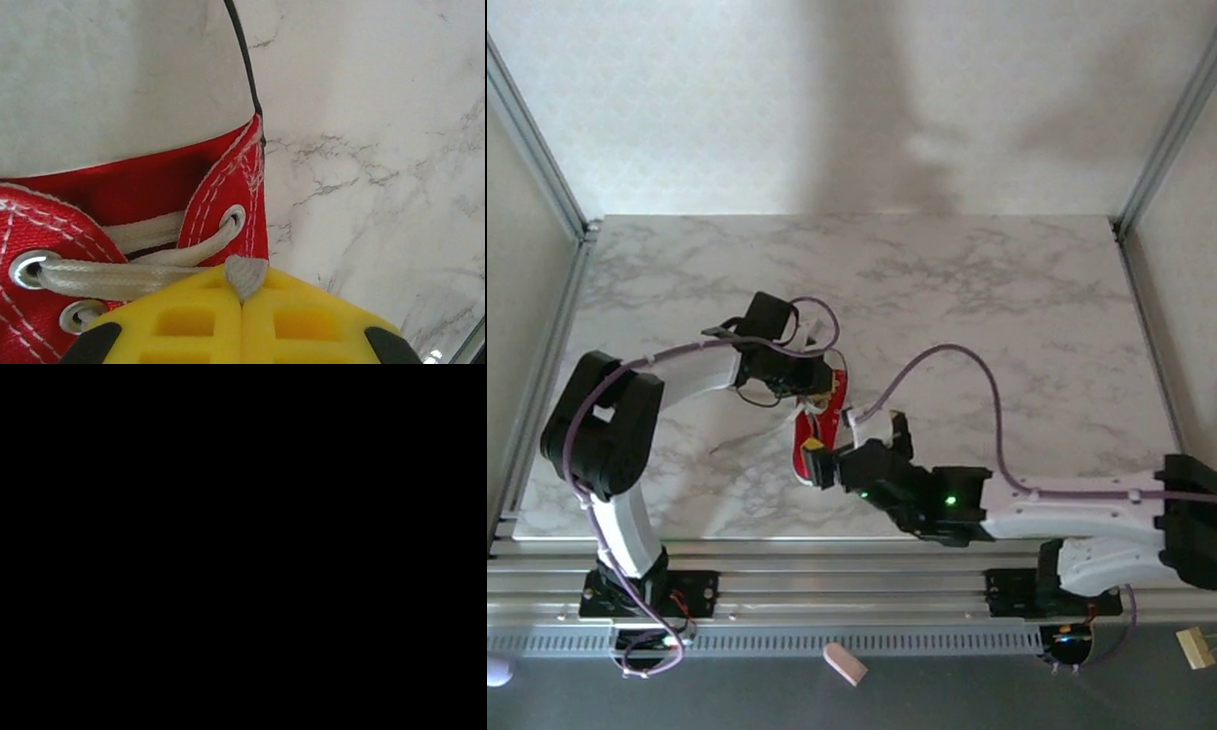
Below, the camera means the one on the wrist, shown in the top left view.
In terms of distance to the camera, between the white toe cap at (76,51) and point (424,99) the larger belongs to point (424,99).
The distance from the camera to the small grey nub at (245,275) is 8 centimetres.
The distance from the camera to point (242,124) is 9 centimetres.
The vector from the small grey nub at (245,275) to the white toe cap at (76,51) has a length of 5 centimetres.
